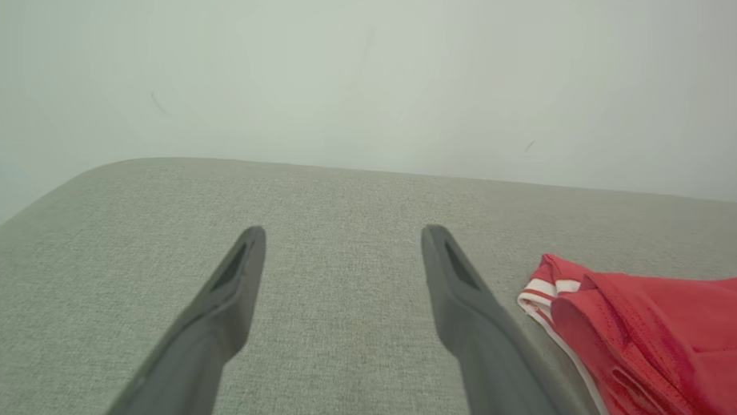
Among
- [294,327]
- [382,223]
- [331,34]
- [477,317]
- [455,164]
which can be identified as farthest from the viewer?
[455,164]

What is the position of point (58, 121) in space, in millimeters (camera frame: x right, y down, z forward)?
(-503, -141, 592)

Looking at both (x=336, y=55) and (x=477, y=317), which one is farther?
(x=336, y=55)

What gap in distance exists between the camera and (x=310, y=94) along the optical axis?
0.596 meters

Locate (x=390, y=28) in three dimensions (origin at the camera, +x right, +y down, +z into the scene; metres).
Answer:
(0.029, -0.250, 0.559)

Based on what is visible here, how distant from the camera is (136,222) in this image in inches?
12.68

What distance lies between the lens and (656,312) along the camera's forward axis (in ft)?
0.719

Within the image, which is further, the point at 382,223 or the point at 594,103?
the point at 594,103

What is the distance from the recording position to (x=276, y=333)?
22.9cm

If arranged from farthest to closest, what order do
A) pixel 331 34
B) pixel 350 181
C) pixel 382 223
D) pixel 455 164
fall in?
pixel 455 164 > pixel 331 34 > pixel 350 181 > pixel 382 223

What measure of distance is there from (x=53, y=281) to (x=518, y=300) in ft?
1.067

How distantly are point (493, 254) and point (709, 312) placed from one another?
13.5 cm

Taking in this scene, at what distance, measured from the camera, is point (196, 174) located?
419 mm

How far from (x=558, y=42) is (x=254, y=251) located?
2.011 feet

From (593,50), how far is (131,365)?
2.191ft

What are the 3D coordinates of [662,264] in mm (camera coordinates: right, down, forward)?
(247, 48, 337)

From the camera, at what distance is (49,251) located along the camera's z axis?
28.1 centimetres

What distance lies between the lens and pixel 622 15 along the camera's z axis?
22.09 inches

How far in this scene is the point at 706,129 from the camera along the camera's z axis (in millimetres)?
638

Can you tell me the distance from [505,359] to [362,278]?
0.684 ft

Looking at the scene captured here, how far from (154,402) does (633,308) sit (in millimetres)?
248

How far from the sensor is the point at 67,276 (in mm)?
258

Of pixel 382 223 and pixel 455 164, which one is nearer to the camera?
pixel 382 223
